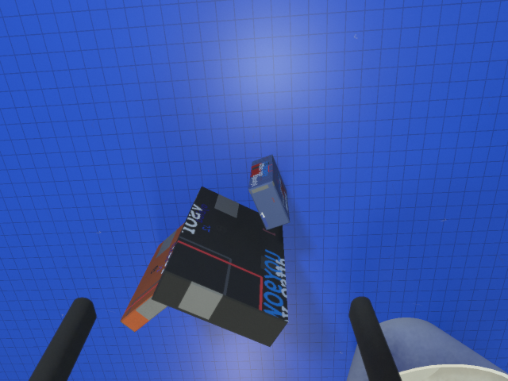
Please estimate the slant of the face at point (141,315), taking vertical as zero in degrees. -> Roughly 90°.
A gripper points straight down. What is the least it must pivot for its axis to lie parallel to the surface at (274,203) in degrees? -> Roughly 90°.
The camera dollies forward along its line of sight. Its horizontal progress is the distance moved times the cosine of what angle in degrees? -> Roughly 66°.
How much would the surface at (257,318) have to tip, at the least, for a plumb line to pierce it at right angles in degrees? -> Roughly 0°.
